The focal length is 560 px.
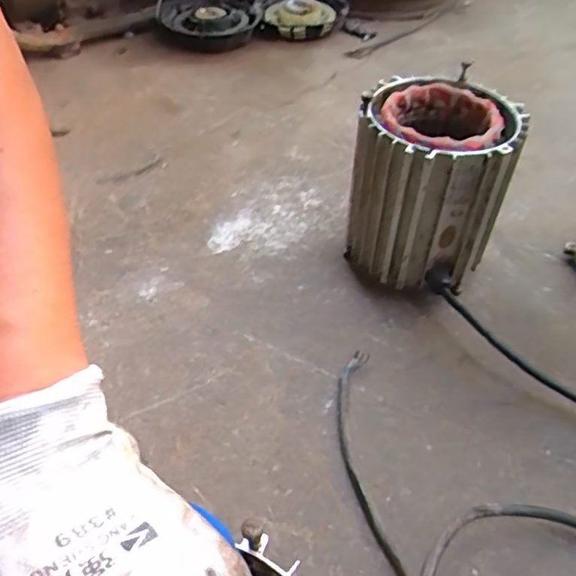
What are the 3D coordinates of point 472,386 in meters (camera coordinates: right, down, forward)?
(0.168, 0.090, 0.507)

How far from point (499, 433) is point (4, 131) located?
42.9 cm

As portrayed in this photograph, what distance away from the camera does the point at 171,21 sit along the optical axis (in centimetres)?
100.1

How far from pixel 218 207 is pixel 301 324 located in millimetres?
205

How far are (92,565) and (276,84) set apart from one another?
2.737ft

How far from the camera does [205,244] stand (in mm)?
640

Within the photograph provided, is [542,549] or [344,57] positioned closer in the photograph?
[542,549]

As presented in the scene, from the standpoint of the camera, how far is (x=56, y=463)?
0.22 meters

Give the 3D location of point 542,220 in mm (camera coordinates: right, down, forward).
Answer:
(302, -80, 662)

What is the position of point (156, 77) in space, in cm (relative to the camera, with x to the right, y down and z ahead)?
(-21.9, -35.1, 92.8)

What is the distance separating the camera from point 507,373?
51.0 centimetres

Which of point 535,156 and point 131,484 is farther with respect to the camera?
point 535,156

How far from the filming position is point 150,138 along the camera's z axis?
0.81m

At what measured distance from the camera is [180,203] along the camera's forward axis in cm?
68.6

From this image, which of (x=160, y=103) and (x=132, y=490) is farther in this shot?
(x=160, y=103)

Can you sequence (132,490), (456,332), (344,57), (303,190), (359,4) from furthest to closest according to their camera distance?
(359,4), (344,57), (303,190), (456,332), (132,490)

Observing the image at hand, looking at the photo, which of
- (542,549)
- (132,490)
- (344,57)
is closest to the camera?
(132,490)

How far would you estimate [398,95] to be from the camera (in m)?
0.52

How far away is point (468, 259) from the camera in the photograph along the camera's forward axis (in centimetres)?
55.1

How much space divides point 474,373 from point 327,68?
64.1cm

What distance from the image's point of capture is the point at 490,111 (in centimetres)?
51.7

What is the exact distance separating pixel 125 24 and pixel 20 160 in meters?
0.86

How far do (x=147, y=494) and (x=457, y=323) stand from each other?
0.39 meters
